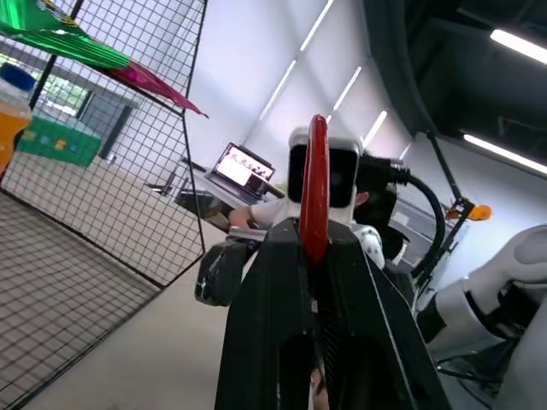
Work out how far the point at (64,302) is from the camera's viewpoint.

approximately 0.306 metres

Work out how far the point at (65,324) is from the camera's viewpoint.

approximately 0.283 metres

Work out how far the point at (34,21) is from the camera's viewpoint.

approximately 0.157 metres

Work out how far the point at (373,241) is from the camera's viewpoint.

approximately 0.222 metres

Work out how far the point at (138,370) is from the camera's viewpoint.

approximately 0.277 metres

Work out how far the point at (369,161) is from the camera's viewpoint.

approximately 0.201 metres

